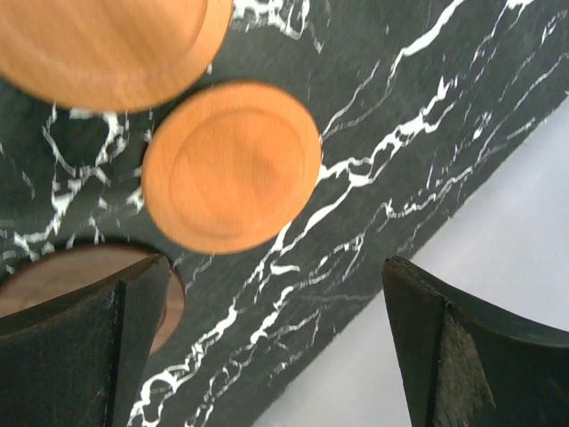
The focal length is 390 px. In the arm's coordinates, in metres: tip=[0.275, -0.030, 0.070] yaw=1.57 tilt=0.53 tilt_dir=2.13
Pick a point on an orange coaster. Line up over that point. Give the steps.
Orange coaster: pixel (233, 155)
Spot straight below the gripper: (226, 197)
Gap right in the image: about 0.006 m
Gap up in the image: about 0.022 m
Image right, in the arm's axes = (cos(yaw), sin(yaw)) = (cos(1.57), sin(1.57)) = (0.001, 1.000)
Image up, in the arm's axes = (-sin(yaw), cos(yaw)) = (-1.000, 0.001)
Move = gap right * image right + gap up * image up = 0.006 * (0.001, 1.000) + 0.022 * (-1.000, 0.001) = (-0.022, 0.006) m
New position = tip + move = (0.275, -0.030) + (-0.022, 0.006) = (0.253, -0.024) m
Length of the move = sqrt((-0.022)^2 + 0.006^2) = 0.023 m
Lined up to begin with (within 0.02 m)? 0.023 >= 0.02, so no
